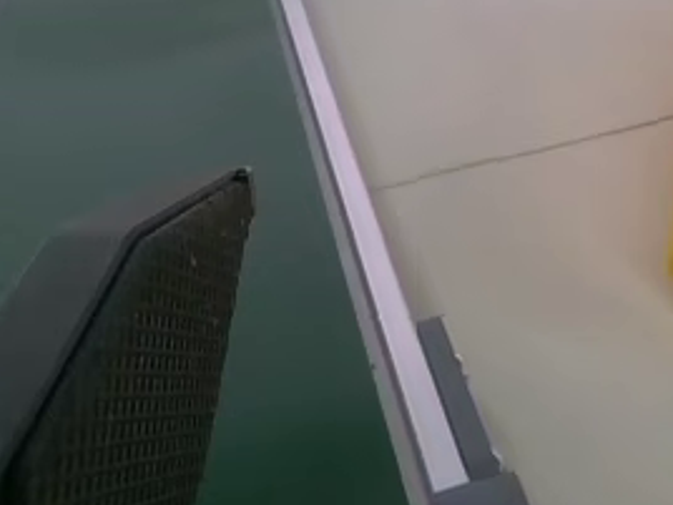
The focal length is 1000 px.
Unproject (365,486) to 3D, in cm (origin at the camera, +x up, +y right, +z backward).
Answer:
(-3.5, 0.5, -15.8)

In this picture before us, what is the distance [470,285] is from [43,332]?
0.731 feet

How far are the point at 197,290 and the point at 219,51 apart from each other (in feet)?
0.602

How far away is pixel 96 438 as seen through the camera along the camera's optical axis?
7.1 cm

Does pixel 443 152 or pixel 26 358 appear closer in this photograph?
pixel 26 358

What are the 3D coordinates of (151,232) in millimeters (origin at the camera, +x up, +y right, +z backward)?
(2, -14, -83)

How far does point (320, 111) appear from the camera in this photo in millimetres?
238

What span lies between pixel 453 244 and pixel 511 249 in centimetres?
1.8

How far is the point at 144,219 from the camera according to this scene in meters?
0.084

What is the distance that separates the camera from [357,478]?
0.160 metres

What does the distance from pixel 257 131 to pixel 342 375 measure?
0.078 metres

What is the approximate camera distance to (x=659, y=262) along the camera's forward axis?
0.915 feet

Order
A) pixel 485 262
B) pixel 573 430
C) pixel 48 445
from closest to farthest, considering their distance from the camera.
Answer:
pixel 48 445
pixel 573 430
pixel 485 262

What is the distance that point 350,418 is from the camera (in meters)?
0.169

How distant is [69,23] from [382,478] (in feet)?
0.607

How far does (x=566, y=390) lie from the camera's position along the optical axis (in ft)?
0.824

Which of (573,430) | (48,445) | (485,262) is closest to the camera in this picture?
(48,445)

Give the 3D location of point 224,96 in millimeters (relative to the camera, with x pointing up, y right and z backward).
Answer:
(38, -27, -247)

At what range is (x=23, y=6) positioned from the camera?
30.5 cm

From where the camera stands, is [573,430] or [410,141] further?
[410,141]

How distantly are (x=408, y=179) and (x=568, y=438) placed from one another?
0.115 m

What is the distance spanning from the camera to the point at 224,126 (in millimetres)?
237

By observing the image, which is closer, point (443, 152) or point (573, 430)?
point (573, 430)
